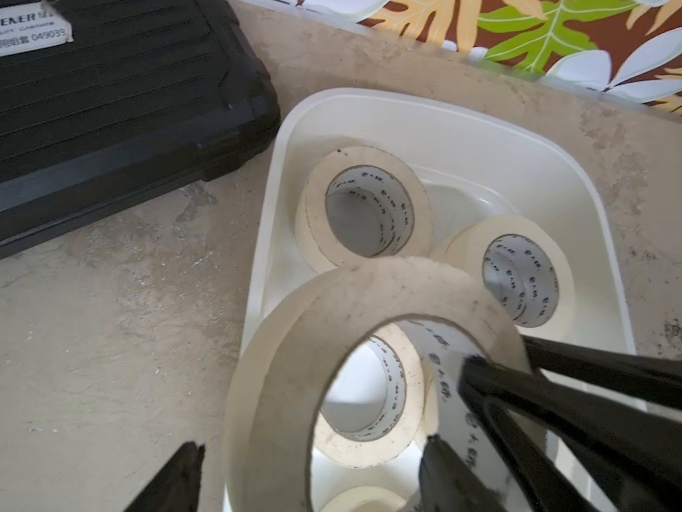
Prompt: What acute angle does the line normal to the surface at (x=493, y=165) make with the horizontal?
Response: Around 4°

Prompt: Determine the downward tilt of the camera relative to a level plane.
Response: Around 65°

